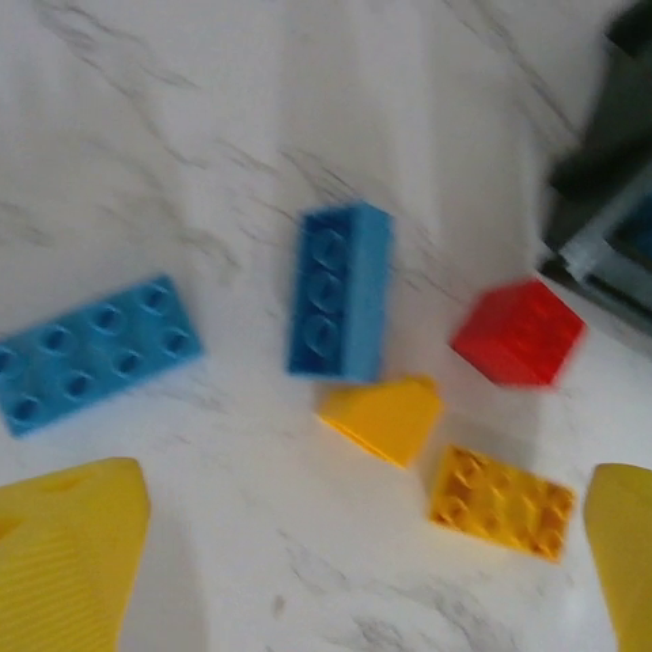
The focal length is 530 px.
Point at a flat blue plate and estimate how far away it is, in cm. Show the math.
Pixel: (84, 353)
Edge pixels: (70, 311), (108, 395)
Size in the image = sqrt((108 - 70)^2 + (395 - 311)^2) = 92 px
Physical size: about 2.9 cm
Depth = focal length * physical size / size in the image = 530 * 2.9 / 92 = 16.7 cm
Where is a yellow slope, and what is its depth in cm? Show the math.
Pixel: (381, 419)
Edge pixels: (345, 388), (430, 431)
Size in the image = sqrt((430 - 345)^2 + (431 - 388)^2) = 95 px
Physical size: about 3.4 cm
Depth = focal length * physical size / size in the image = 530 * 3.4 / 95 = 19.0 cm
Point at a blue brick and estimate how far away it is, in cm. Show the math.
Pixel: (340, 290)
Edge pixels: (332, 379), (349, 205)
Size in the image = sqrt((349 - 332)^2 + (379 - 205)^2) = 175 px
Physical size: about 6.2 cm
Depth = focal length * physical size / size in the image = 530 * 6.2 / 175 = 18.8 cm
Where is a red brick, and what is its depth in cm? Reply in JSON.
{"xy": [519, 330], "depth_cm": 19.7}
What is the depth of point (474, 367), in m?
0.235
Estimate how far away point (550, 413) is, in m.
0.247
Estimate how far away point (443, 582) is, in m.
0.224
